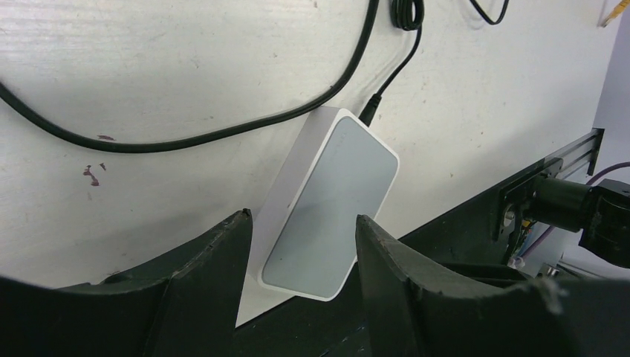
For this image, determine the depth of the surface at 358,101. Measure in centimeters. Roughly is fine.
20 cm
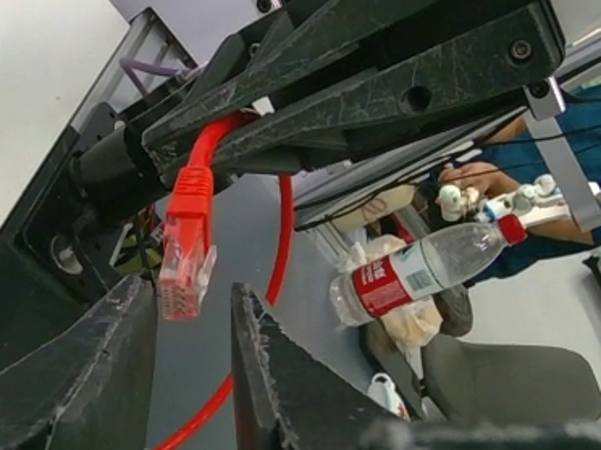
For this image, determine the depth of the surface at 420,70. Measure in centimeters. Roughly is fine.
22 cm
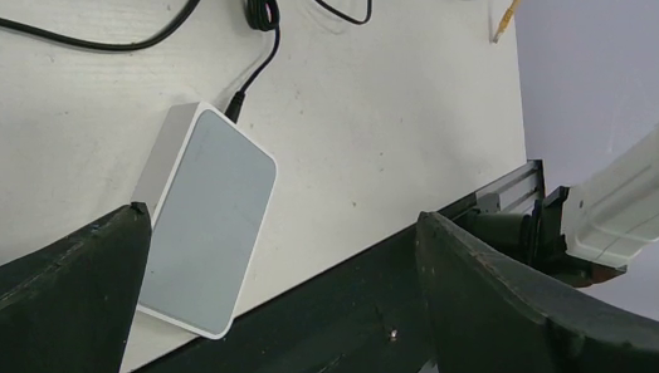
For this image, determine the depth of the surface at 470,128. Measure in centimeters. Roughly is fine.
62 cm
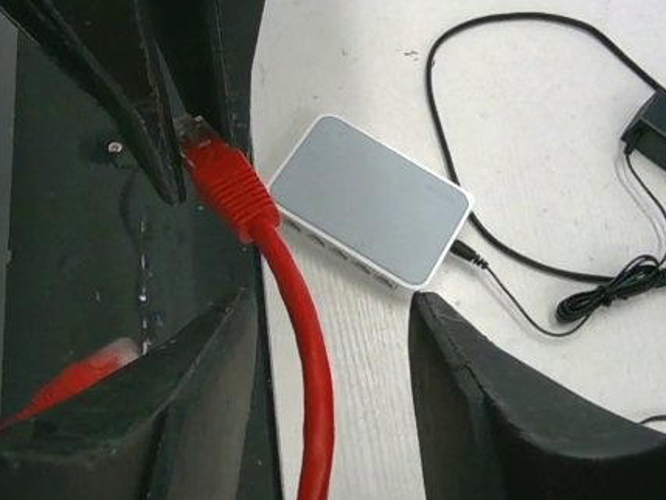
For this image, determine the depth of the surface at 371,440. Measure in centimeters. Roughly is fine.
35 cm
